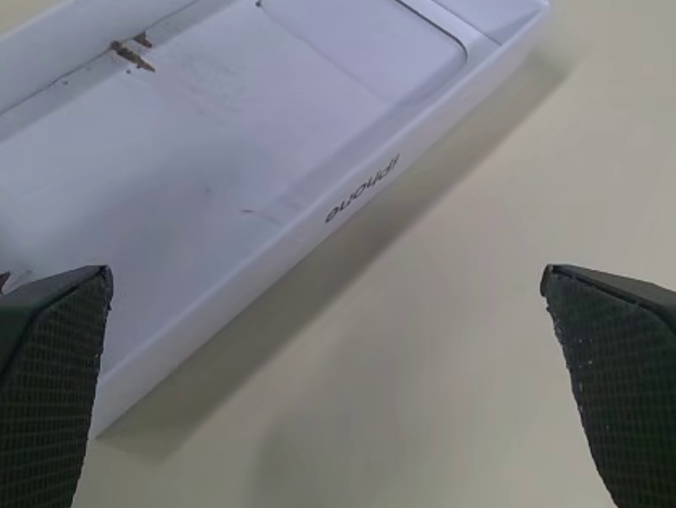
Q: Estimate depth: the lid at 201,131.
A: The lid at 201,131 sits about 18.9 cm away.
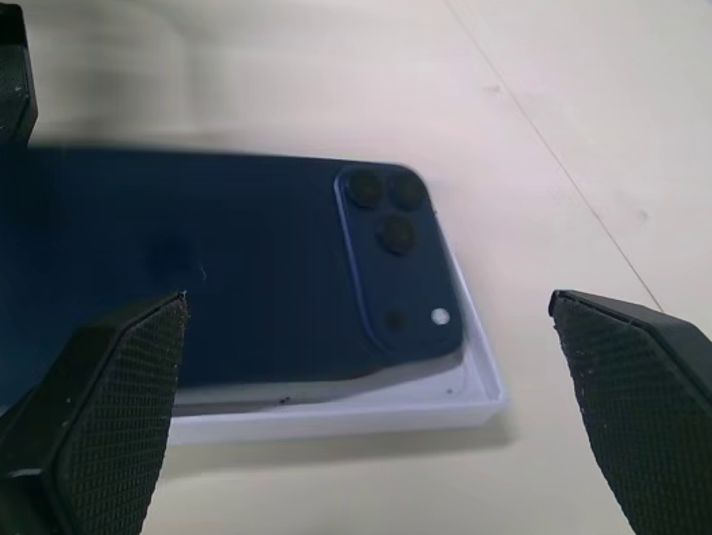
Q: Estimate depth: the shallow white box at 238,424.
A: The shallow white box at 238,424 sits about 15.6 cm away.
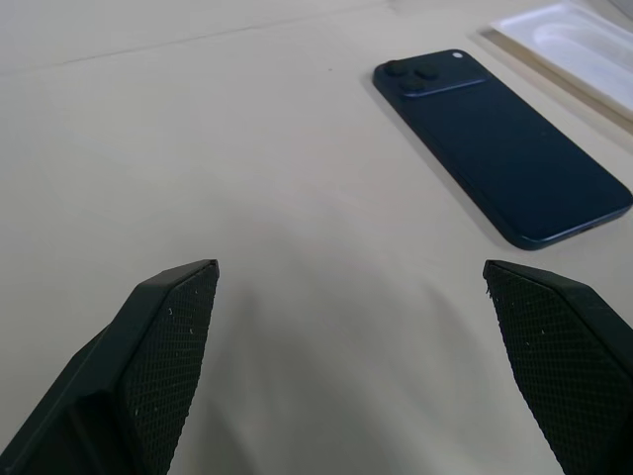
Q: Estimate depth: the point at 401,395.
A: The point at 401,395 sits about 12.6 cm away.
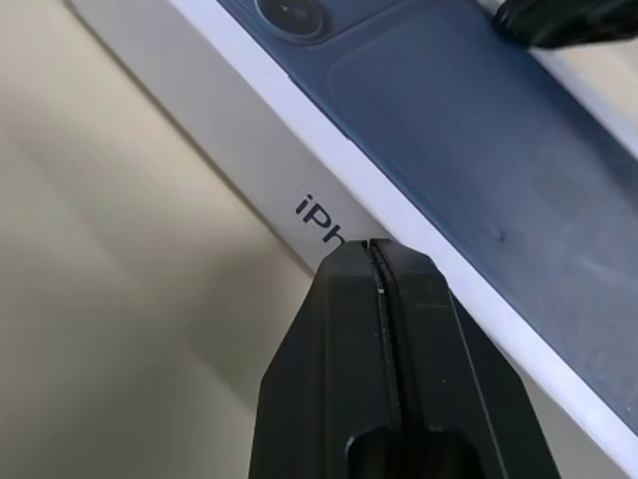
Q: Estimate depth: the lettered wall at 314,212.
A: The lettered wall at 314,212 sits about 10.4 cm away.
